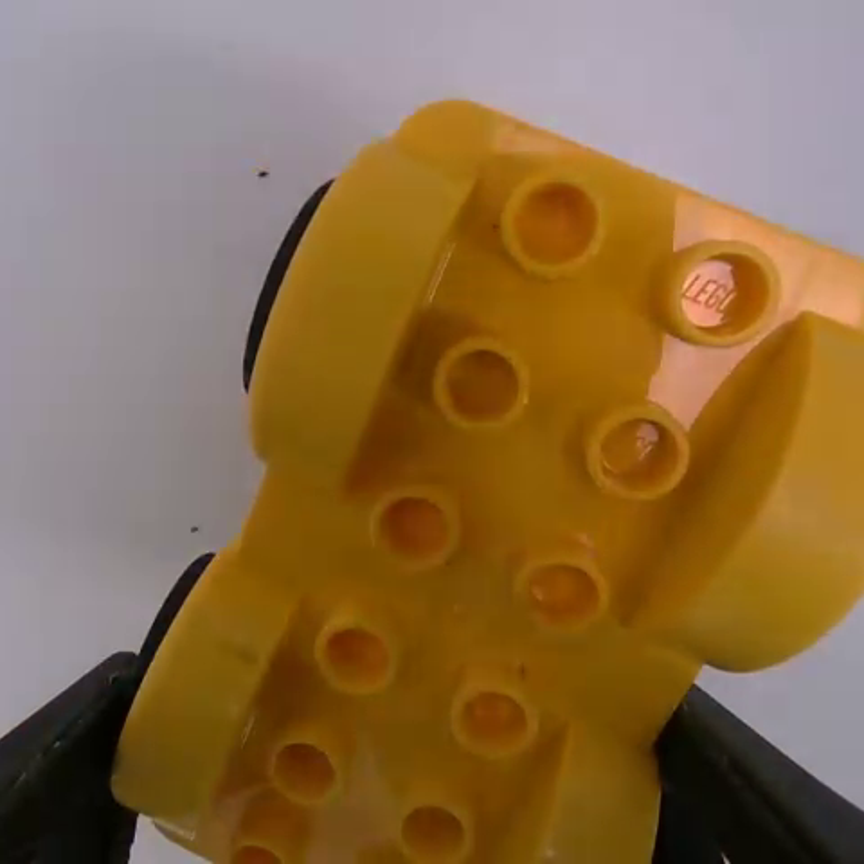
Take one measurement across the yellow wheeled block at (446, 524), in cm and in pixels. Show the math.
True span: about 5.4 cm
Opposite edges: (253, 447), (785, 659)
Span in the image = sqrt((785 - 253)^2 + (659 - 447)^2) = 573 px
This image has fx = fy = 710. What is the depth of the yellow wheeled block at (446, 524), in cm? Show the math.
Depth = focal length * true span / span in the image = 710 * 5.4 / 573 = 6.7 cm
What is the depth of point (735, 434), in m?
0.065
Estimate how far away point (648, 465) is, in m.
0.067
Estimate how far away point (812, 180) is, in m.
0.117
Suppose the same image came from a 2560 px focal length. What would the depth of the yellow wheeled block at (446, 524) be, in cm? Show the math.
Depth = focal length * true span / span in the image = 2560 * 5.4 / 573 = 24.1 cm
